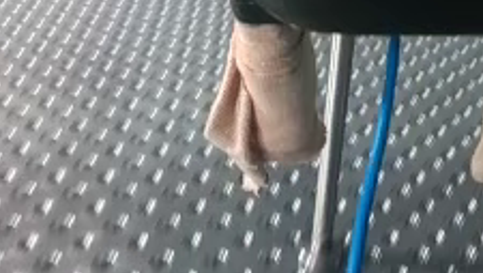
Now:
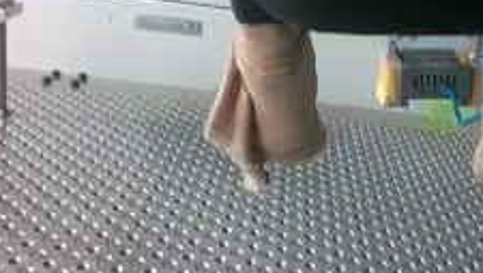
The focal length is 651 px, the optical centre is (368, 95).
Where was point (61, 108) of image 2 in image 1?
out of view
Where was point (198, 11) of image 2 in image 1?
out of view
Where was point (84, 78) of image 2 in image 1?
out of view
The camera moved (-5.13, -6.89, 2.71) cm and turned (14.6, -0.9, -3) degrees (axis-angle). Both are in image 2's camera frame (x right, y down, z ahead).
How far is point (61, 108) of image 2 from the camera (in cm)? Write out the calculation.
Same point in image 1: out of view, so can't triangulate
Depth: about 65.7 cm
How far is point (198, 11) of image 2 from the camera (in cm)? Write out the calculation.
Same point in image 1: out of view, so can't triangulate
Depth: about 119.3 cm
